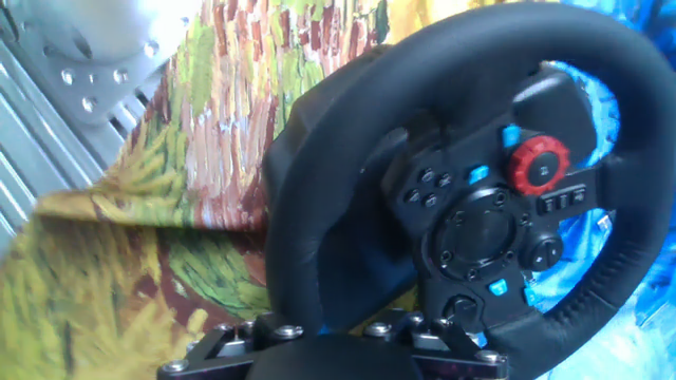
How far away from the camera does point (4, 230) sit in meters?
0.64

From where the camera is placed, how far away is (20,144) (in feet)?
2.19

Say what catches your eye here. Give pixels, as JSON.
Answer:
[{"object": "red button", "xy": [541, 167]}]

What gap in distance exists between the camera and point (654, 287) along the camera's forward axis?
1.418 ft

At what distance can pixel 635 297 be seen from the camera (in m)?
0.44

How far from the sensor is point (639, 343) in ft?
1.41

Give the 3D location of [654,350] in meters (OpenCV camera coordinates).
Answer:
(0.279, 0.147, 0.425)

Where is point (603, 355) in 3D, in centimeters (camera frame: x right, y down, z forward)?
(23.8, 15.3, 43.4)

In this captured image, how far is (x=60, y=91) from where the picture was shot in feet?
1.81

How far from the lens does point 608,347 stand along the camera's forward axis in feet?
1.42

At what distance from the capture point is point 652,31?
1.535 feet

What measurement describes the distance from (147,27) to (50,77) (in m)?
0.12
